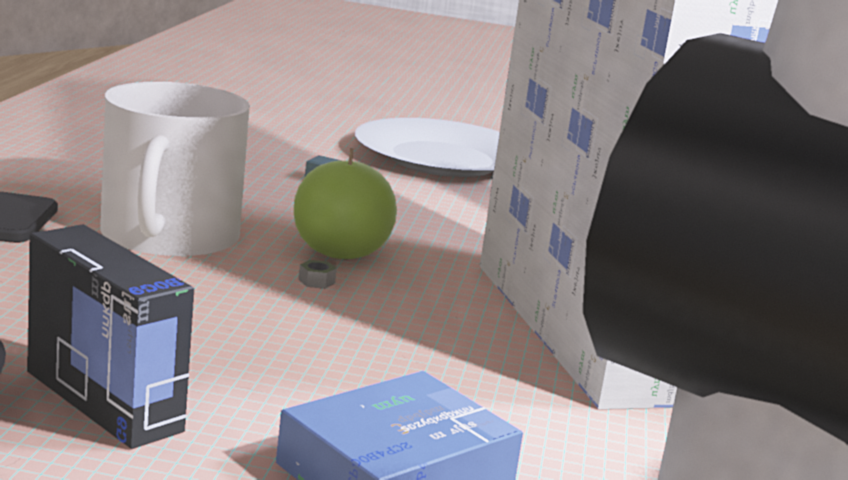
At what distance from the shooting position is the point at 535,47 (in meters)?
0.73

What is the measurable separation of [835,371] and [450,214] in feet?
2.01

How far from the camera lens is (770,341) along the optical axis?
31.1 centimetres

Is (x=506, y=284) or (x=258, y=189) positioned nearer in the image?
(x=506, y=284)

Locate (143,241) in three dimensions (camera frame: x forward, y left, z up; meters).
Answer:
(0.763, 0.171, -0.001)

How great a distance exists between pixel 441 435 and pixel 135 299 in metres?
0.14

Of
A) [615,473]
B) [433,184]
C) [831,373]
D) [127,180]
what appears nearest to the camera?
[831,373]

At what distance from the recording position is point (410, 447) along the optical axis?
52.3 centimetres

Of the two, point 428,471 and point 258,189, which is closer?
point 428,471

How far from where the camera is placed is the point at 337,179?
2.520 ft

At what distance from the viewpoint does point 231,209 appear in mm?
783

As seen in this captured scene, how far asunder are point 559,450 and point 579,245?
0.12m

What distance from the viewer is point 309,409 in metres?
0.54

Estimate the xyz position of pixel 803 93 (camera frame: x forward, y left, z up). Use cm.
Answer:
(31.7, -9.6, 3.7)

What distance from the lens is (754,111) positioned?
31.8 cm

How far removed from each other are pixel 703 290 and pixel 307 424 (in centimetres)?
25.4

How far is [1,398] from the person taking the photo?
0.58 meters

